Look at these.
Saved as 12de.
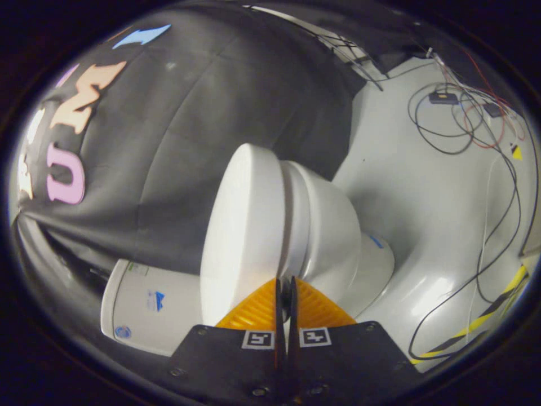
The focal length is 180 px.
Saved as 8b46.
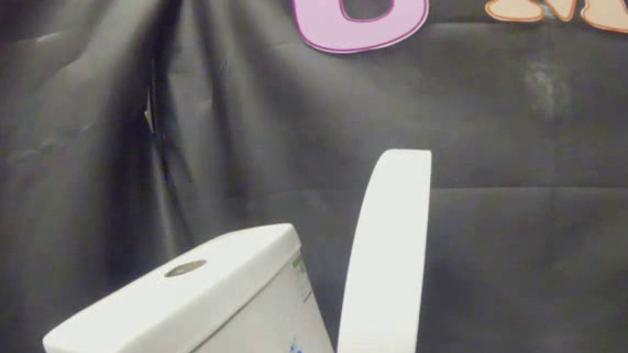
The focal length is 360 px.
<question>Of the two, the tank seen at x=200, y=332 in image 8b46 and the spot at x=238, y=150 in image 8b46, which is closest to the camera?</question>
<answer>tank seen at x=200, y=332 in image 8b46</answer>
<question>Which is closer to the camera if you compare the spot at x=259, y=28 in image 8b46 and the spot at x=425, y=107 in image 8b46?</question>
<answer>spot at x=425, y=107 in image 8b46</answer>
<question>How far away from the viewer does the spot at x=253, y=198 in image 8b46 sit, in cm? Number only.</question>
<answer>79.9</answer>
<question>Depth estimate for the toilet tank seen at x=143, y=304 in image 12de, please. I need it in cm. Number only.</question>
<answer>31.3</answer>
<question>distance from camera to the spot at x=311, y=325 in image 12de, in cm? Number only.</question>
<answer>7.2</answer>
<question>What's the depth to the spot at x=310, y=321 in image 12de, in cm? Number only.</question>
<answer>7.6</answer>
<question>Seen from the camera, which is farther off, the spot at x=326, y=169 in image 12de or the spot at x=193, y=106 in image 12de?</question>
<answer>spot at x=326, y=169 in image 12de</answer>
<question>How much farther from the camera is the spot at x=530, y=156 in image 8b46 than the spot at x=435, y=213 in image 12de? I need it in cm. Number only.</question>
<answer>28.9</answer>
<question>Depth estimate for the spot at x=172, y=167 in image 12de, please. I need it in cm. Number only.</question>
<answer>59.1</answer>
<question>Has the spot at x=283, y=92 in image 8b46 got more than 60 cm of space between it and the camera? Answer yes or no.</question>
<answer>Yes.</answer>
